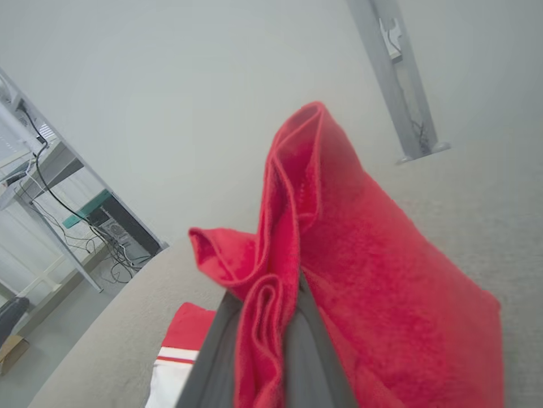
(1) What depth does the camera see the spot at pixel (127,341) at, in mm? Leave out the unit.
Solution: 362
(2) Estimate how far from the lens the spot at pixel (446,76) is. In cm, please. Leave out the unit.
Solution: 53.9
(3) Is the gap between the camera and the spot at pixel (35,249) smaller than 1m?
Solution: no
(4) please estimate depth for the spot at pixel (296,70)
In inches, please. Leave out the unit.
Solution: 24.3
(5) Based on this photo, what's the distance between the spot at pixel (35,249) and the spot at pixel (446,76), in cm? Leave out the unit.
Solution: 249.8
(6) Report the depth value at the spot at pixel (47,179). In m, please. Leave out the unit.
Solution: 1.131
